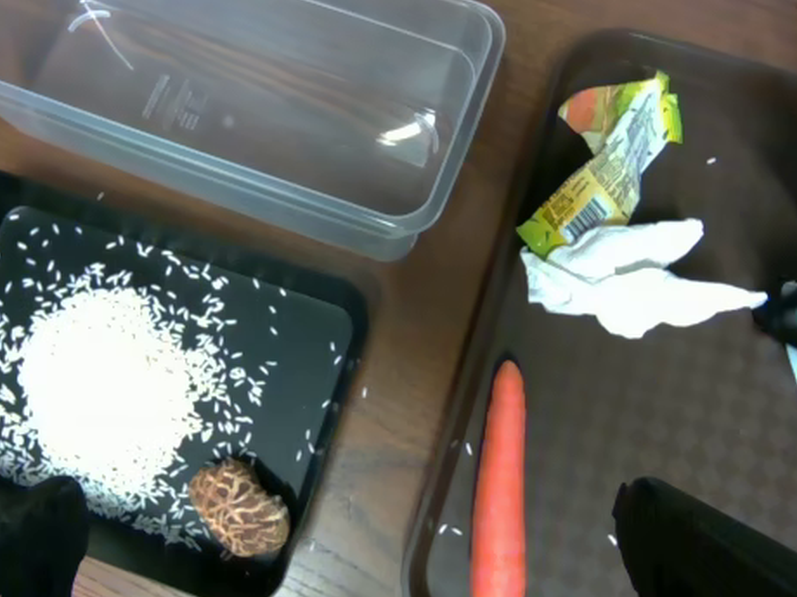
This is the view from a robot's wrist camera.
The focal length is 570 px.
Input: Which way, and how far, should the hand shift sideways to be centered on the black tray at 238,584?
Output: 67 mm left, approximately.
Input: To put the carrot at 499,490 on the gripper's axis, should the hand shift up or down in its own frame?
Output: It's down in the gripper's frame.
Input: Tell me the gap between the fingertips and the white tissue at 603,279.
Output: I'd put it at 277 mm.
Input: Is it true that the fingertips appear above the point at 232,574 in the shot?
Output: Yes.
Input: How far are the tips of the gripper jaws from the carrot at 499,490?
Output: 243 mm in a straight line.
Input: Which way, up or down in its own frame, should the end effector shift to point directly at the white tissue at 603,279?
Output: You'd move down.
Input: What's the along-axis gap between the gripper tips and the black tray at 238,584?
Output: Estimated 148 mm.
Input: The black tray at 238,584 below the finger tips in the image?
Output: Yes.
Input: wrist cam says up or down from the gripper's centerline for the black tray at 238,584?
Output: Go down.
